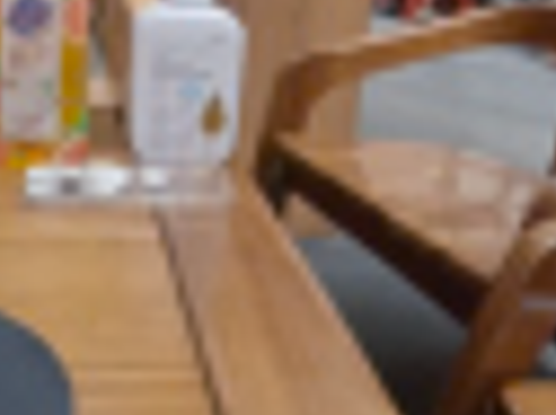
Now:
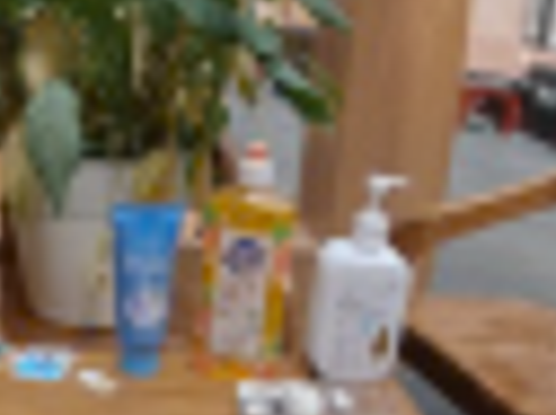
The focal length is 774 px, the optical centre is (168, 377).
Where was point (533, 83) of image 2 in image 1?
out of view
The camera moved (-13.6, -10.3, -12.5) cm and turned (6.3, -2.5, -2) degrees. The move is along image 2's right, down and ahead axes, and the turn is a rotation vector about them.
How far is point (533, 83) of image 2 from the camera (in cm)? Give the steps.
Match in image 1: out of view, so can't triangulate
Estimated depth ≈ 554.2 cm
